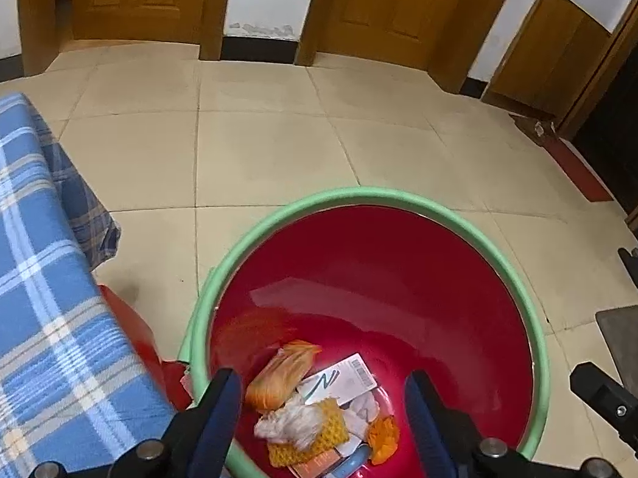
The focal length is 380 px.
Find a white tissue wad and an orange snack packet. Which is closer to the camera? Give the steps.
White tissue wad: pixel (295, 419), depth ≈ 34.2 cm
Orange snack packet: pixel (280, 374), depth ≈ 39.2 cm
Comparison: 34.2 < 39.2
Answer: white tissue wad
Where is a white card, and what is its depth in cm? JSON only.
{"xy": [341, 379], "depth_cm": 43.4}
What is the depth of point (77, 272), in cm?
16.5
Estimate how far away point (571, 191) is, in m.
1.64
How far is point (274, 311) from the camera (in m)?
0.35
